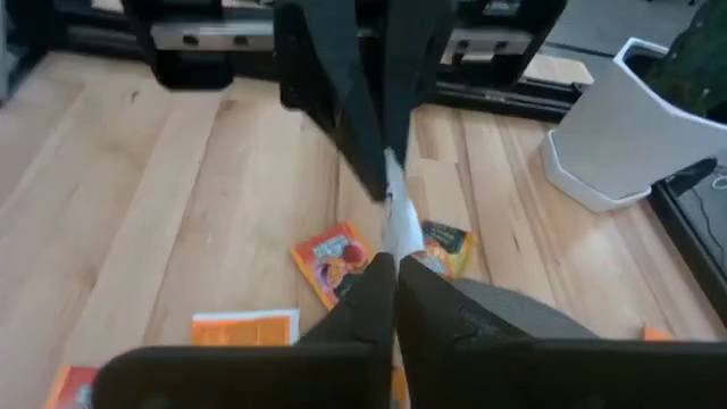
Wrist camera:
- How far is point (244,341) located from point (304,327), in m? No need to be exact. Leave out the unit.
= 0.05
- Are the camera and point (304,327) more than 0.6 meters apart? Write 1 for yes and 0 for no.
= 0
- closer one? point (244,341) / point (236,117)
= point (244,341)
